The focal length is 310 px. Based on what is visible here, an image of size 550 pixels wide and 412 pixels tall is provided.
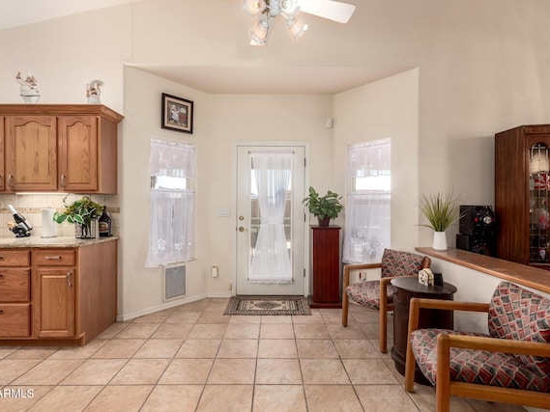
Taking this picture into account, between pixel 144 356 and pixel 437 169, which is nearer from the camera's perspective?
pixel 144 356

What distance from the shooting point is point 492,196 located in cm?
356

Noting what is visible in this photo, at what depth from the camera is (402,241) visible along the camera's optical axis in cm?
372

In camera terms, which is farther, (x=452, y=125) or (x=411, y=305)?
(x=452, y=125)

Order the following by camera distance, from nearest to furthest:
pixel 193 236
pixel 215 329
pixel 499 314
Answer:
pixel 499 314, pixel 215 329, pixel 193 236

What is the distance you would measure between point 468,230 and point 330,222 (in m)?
1.65

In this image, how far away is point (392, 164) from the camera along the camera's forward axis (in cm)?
377

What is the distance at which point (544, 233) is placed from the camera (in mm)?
3114

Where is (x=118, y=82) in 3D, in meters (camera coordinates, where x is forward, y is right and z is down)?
(3.60, -1.80, -1.42)

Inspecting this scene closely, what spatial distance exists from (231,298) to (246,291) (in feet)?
0.74

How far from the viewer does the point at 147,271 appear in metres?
3.79

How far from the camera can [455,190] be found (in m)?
3.56

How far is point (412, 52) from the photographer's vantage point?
11.7 feet

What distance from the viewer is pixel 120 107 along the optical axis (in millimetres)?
3595

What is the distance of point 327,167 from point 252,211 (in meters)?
1.23

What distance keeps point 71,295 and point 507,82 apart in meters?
5.05

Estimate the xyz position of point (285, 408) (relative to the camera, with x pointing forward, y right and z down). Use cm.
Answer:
(204, 7, 132)

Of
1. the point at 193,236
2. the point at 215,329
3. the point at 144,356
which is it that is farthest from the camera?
the point at 193,236

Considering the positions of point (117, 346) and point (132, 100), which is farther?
point (132, 100)

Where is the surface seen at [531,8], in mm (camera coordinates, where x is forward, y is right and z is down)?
(3572, 2907, -2249)

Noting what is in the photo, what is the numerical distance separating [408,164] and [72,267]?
3.63 metres

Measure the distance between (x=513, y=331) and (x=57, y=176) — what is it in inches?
157

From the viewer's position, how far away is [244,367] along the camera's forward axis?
8.39ft
